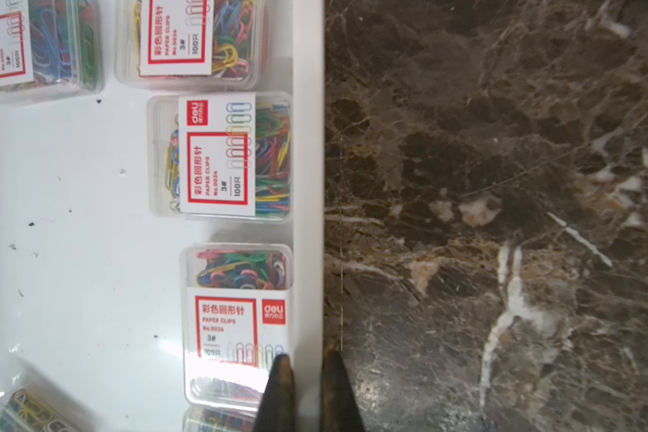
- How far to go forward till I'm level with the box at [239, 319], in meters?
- 0.03m
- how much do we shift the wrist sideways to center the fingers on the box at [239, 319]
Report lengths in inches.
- Left: 1in
